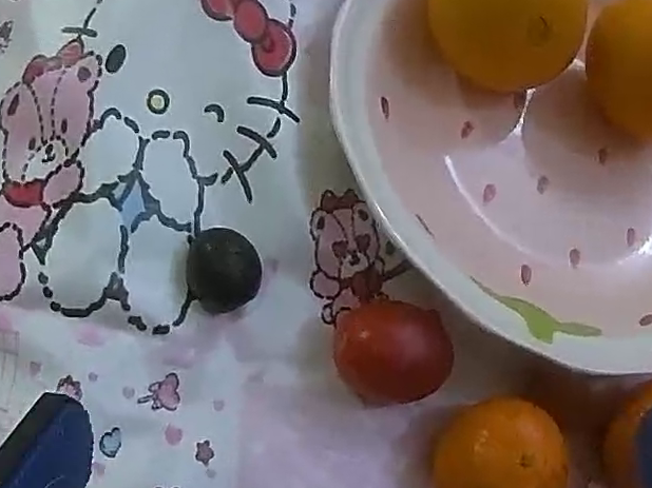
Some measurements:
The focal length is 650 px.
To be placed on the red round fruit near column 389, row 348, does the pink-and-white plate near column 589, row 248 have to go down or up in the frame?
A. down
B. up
A
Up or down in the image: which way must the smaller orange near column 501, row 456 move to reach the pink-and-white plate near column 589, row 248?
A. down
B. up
B
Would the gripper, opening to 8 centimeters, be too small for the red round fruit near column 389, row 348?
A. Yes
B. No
B
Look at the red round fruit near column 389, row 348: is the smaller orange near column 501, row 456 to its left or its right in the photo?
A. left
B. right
B
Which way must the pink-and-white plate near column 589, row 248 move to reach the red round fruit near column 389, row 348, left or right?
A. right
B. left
B
